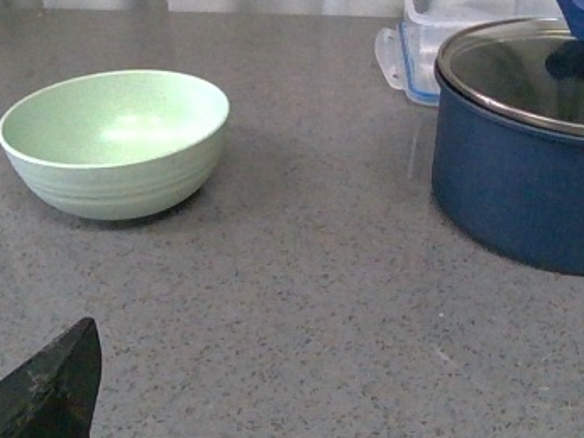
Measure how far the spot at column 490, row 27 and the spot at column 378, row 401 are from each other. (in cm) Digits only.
25.9
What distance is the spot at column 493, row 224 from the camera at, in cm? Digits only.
36.7
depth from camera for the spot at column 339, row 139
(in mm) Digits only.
495
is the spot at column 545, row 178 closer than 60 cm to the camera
Yes
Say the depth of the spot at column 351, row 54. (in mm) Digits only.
644
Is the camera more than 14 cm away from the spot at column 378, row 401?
Yes
